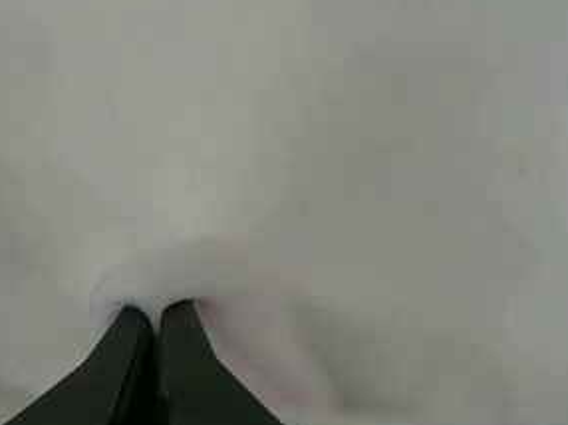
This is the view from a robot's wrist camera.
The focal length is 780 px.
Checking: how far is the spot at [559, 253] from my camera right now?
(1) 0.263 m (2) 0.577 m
1

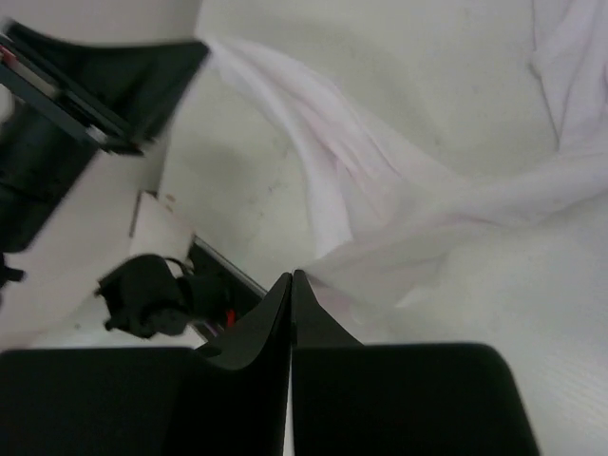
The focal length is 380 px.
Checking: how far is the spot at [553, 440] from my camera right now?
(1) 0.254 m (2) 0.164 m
1

